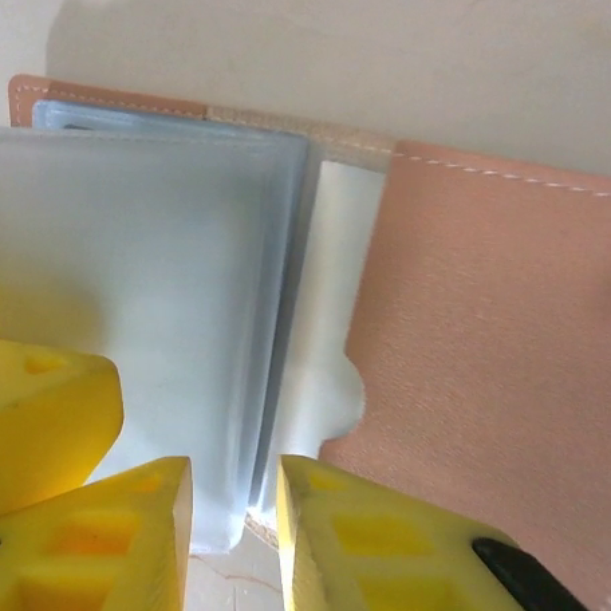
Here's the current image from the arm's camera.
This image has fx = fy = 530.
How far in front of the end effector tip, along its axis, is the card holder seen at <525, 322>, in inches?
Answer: 0.3 inches.
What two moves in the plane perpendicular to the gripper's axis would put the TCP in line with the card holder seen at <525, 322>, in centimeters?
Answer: 4.9 centimeters to the right, 2.9 centimeters up.
